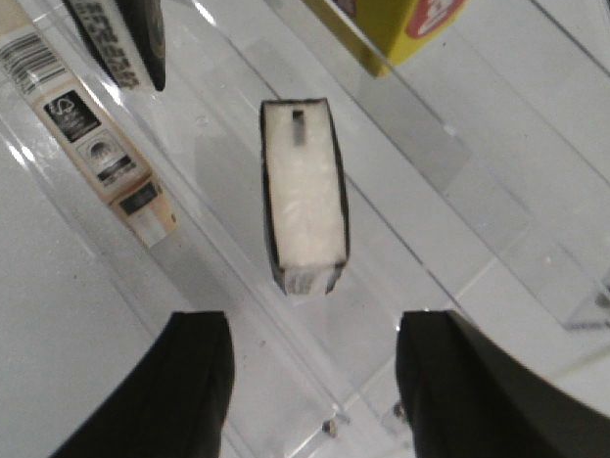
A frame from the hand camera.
How far is the tan carton located at (86, 122) away from the surface at (258, 359), in inches? Answer: 6.2 in
Checking: how far is the surface at (452, 94) from my camera right now, in inches? Answer: Maybe 13.7 in.
Can you tell me whether the tan carton located at (86, 122) or the tissue located at (305, 197) is closer to the camera? Answer: The tissue, I think.
How far is the tissue located at (305, 197) away from the surface at (125, 123), in inches? Answer: I'd say 7.8 in.
Who's farther from the camera here, the surface at (51, 85) or the surface at (258, 359)? Answer: The surface at (258, 359).
Using depth, how far is the surface at (75, 378) from the surface at (452, 94), in inches? Answer: approx 11.9 in
Which would the camera see as farther away: the surface at (256, 114) or the surface at (75, 378)? Answer: The surface at (256, 114).
